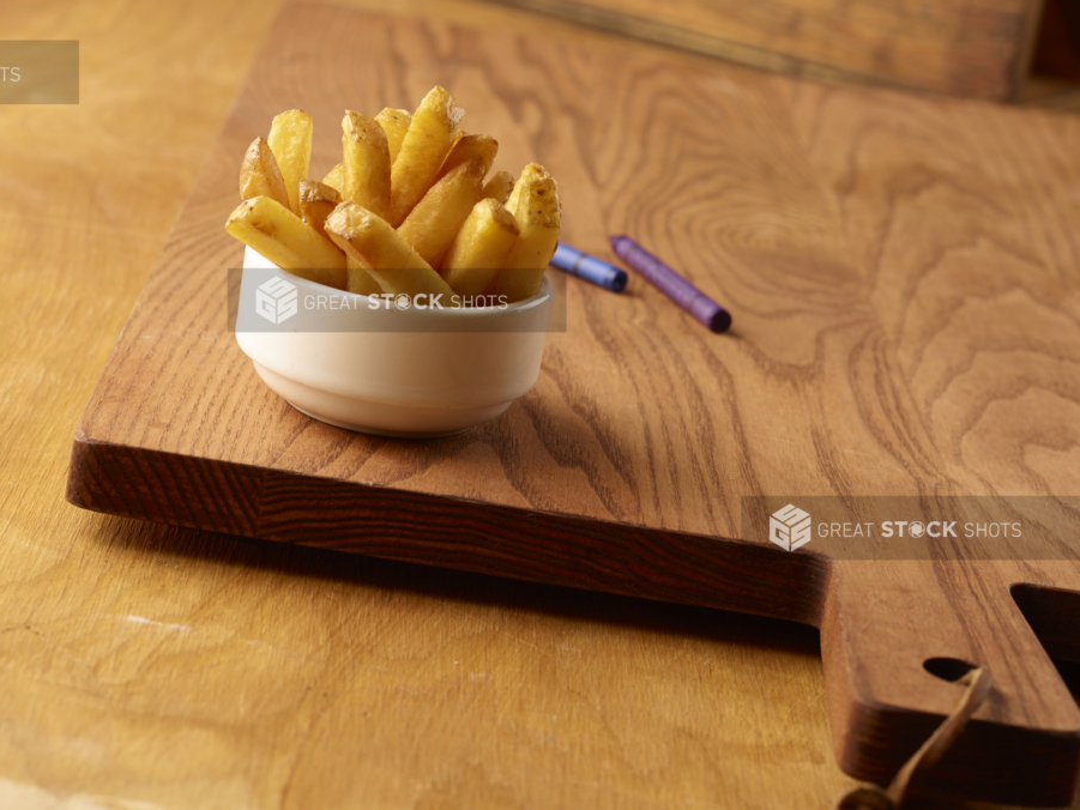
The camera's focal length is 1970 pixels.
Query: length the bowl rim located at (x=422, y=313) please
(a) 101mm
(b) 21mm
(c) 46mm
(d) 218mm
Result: (a)
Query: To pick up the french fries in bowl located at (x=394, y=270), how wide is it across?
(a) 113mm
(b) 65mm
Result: (a)
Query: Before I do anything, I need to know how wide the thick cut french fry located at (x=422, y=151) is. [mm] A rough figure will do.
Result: 15mm
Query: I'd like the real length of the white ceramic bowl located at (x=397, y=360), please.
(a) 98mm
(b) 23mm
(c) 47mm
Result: (a)
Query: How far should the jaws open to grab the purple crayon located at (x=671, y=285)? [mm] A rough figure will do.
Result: 9mm
